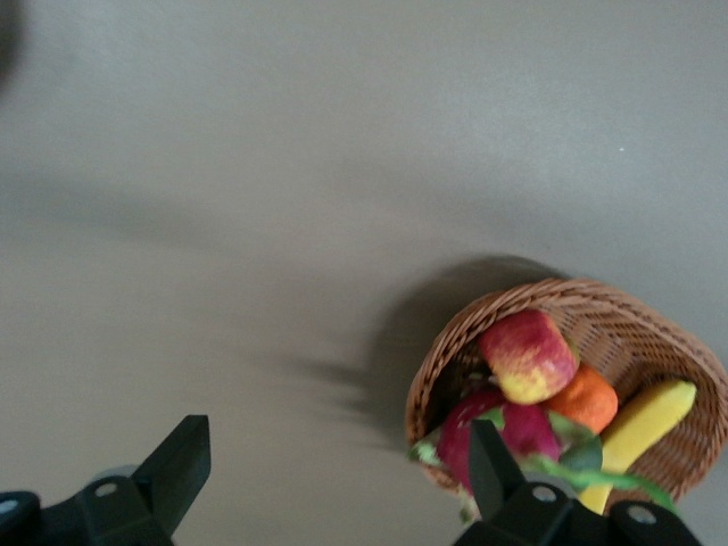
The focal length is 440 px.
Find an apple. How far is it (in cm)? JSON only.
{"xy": [531, 361], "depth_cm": 32.4}
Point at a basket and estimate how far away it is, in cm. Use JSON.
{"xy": [638, 349], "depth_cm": 43.2}
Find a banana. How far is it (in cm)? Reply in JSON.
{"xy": [661, 406], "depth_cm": 41.6}
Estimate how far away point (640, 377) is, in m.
0.456
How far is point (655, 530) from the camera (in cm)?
9.1
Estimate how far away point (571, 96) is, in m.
0.353
